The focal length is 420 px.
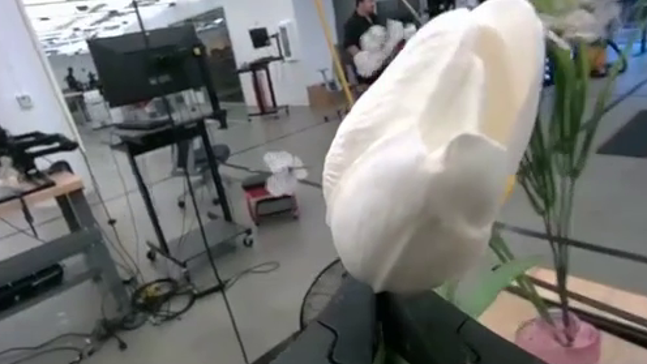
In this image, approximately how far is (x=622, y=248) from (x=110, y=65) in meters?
2.910

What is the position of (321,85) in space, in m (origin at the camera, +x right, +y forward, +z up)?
(-0.024, 6.066, 1.359)

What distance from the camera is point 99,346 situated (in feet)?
7.199

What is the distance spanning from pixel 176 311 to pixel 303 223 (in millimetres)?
1116

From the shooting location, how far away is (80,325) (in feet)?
7.863

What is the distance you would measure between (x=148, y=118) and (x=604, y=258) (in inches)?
105.86

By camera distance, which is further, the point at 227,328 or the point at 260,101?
the point at 260,101

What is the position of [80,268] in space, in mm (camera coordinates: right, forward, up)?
(-1422, 2462, -505)

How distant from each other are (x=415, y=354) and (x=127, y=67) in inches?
103.08

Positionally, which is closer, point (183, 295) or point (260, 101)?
point (183, 295)

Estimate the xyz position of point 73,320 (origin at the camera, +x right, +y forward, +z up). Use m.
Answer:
(-1.476, 2.468, -0.818)

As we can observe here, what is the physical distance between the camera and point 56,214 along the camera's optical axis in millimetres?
2432

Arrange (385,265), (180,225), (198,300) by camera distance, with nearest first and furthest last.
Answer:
(385,265) → (198,300) → (180,225)

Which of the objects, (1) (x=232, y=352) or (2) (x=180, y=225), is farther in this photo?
(2) (x=180, y=225)

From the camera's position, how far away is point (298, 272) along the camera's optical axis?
252.0cm

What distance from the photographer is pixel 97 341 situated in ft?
7.315

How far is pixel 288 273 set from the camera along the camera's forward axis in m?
2.523

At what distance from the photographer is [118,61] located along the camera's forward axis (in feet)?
7.613

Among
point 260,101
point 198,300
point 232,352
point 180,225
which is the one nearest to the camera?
point 232,352

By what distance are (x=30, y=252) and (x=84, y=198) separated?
14.44 inches

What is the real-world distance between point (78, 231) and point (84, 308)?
0.585 m

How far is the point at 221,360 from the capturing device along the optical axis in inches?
74.87

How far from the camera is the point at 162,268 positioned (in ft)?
9.342
